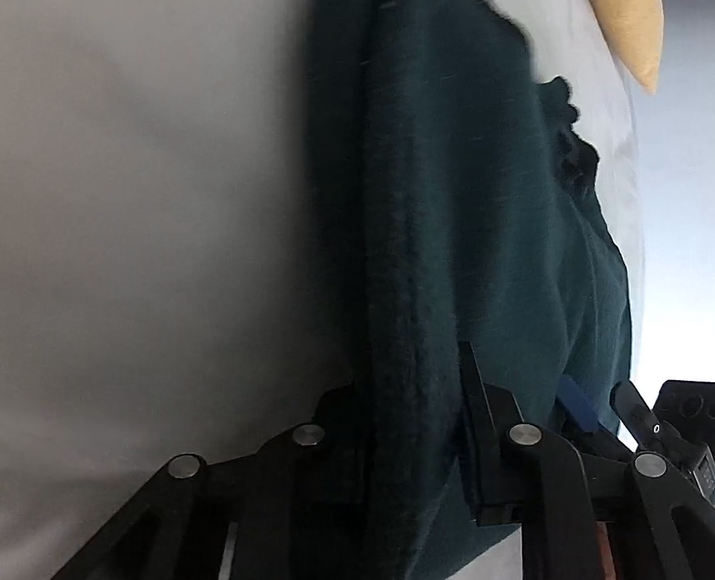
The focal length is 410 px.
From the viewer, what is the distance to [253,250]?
0.354 ft

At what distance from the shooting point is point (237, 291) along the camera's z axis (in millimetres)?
105

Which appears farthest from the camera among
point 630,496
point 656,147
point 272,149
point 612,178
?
point 656,147

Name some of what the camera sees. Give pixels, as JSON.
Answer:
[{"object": "dark green garment", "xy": [462, 192]}]

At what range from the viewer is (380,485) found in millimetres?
77

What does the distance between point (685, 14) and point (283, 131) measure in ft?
8.124

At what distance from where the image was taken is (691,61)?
126.7 cm

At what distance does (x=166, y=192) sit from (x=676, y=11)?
253.6 cm

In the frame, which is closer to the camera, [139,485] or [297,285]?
[139,485]

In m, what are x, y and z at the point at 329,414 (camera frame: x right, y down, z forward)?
(-0.007, 0.028, 0.089)

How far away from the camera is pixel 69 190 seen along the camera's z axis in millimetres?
71

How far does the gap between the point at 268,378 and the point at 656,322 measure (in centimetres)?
162.5

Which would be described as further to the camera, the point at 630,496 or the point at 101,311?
the point at 101,311

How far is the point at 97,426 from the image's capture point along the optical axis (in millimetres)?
77

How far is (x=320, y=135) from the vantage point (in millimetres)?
112

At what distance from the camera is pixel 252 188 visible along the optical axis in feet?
0.348

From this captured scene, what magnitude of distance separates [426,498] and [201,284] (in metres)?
0.071

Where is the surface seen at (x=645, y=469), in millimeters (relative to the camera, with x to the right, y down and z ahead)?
(50, 35, 57)
